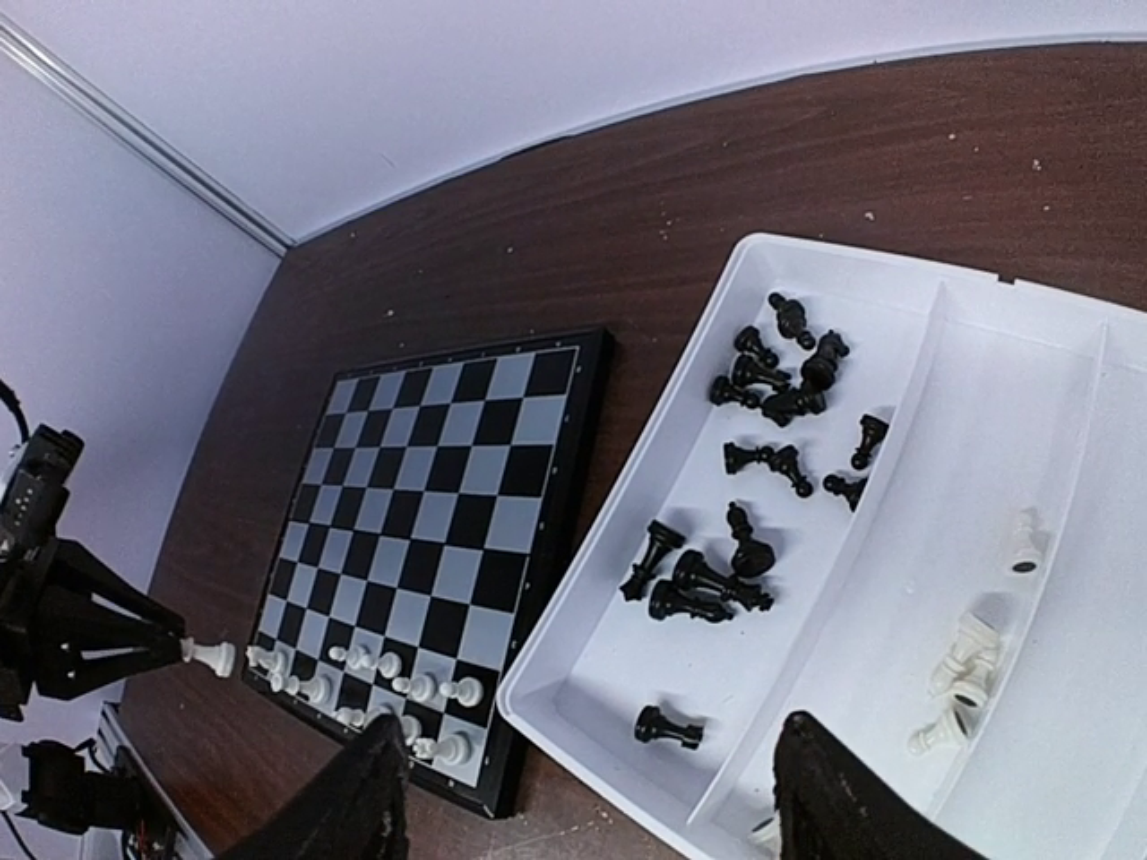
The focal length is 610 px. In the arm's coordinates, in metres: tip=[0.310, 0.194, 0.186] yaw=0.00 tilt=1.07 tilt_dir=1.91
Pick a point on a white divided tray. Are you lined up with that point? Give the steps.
White divided tray: at (1009, 386)
Spot straight below the gripper: (809, 742)
Gap right in the image ≈ 0.123 m
Gap up in the image ≈ 0.132 m
Image right, in the arm's axes = (cos(yaw), sin(yaw)) = (cos(0.00), sin(0.00)) = (1.000, 0.000)
Image up, in the arm's axes = (-sin(yaw), cos(yaw)) = (0.000, 1.000)
Move = gap right × image right + gap up × image up = 0.123 × (1.000, 0.000) + 0.132 × (0.000, 1.000) = (0.123, 0.132) m
Goal = tip + move = (0.310, 0.194) + (0.123, 0.132) = (0.433, 0.326) m
Distance to move = √(0.123² + 0.132²) = 0.180 m
Lined up (within 0.02 m)? 0.180 ≥ 0.02, so no
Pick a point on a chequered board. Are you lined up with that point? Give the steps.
Chequered board: at (423, 547)
Spot straight below the gripper: (809, 742)
Gap right in the image ≈ -0.210 m
Gap up in the image ≈ 0.127 m
Image right, in the arm's axes = (cos(yaw), sin(yaw)) = (cos(0.00), sin(0.00)) = (1.000, 0.000)
Image up, in the arm's axes = (-sin(yaw), cos(yaw)) = (0.000, 1.000)
Move = gap right × image right + gap up × image up = -0.210 × (1.000, 0.000) + 0.127 × (0.000, 1.000) = (-0.210, 0.127) m
Goal = tip + move = (0.310, 0.194) + (-0.210, 0.127) = (0.100, 0.321) m
Distance to move = √((-0.210)² + 0.127²) = 0.245 m
Lined up (within 0.02 m)? 0.245 ≥ 0.02, so no
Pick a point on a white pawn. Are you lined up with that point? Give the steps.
White pawn: at (945, 733)
Spot straight below the gripper: (809, 742)
Gap right in the image ≈ 0.057 m
Gap up in the image ≈ -0.007 m
Image right, in the arm's axes = (cos(yaw), sin(yaw)) = (cos(0.00), sin(0.00)) = (1.000, 0.000)
Image up, in the arm's axes = (-sin(yaw), cos(yaw)) = (0.000, 1.000)
Move = gap right × image right + gap up × image up = 0.057 × (1.000, 0.000) + (-0.007) × (0.000, 1.000) = (0.057, -0.007) m
Goal = tip + move = (0.310, 0.194) + (0.057, -0.007) = (0.367, 0.187) m
Distance to move = √(0.057² + (-0.007)²) = 0.057 m
Lined up (within 0.02 m)? 0.057 ≥ 0.02, so no
